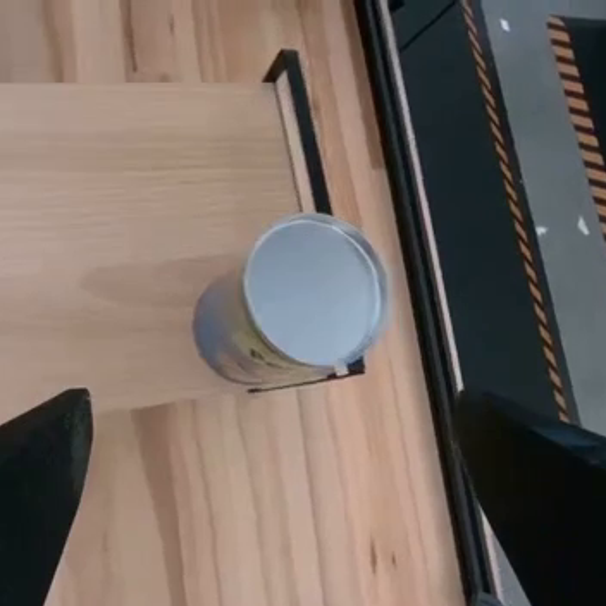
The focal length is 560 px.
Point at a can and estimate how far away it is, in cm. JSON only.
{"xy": [290, 317], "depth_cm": 23.4}
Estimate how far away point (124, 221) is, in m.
0.325
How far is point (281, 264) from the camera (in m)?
0.238
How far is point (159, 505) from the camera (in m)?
0.437
